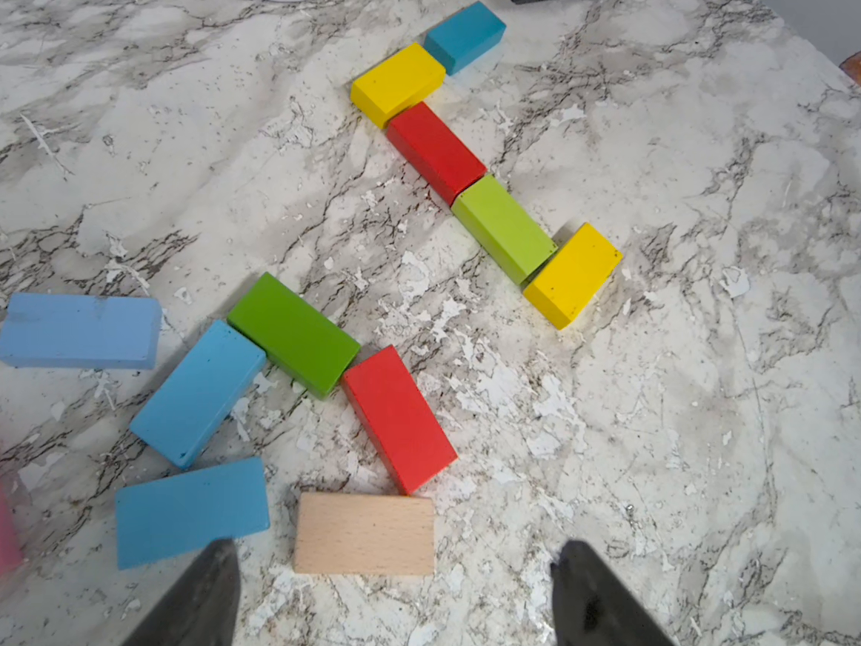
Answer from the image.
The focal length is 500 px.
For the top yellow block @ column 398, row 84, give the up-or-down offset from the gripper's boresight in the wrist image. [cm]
4.6 centimeters up

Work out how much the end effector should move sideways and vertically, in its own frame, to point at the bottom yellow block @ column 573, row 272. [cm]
10.5 centimeters to the right, 4.2 centimeters down

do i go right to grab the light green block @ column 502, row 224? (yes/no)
Yes

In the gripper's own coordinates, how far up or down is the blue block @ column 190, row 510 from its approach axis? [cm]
8.4 centimeters down

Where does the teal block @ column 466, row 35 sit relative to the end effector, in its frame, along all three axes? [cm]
5.2 centimeters to the right, 7.1 centimeters up, 32.3 centimeters forward

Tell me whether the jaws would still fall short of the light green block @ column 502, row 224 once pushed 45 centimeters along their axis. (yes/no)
No

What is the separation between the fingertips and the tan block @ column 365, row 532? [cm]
12.9 centimeters

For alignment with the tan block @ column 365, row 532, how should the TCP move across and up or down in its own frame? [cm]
1.2 centimeters to the left, 9.9 centimeters down

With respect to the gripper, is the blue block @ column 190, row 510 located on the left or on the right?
Left

